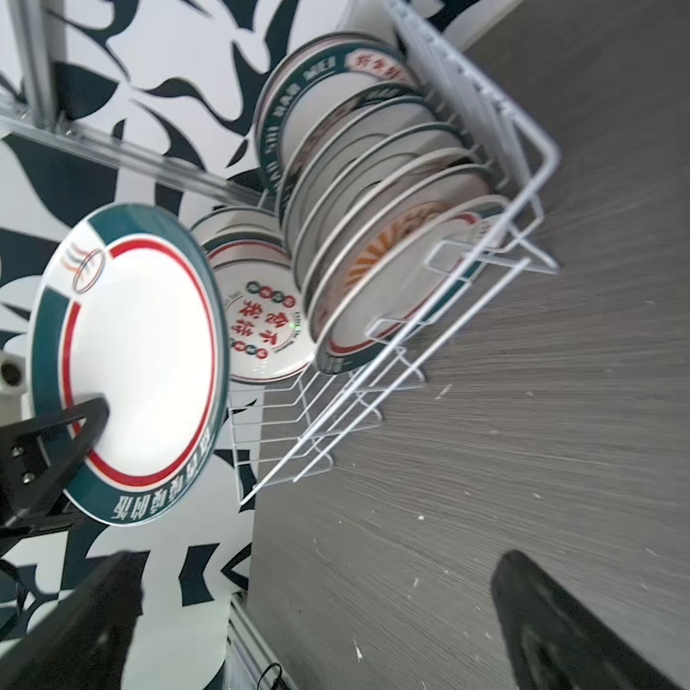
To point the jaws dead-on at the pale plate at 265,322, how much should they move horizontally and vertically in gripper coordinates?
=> left by 8.2 cm, down by 11.0 cm
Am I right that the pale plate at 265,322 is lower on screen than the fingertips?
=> no
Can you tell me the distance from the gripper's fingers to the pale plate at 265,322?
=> 42.6 cm
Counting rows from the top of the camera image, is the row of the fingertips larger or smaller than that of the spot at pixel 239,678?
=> smaller
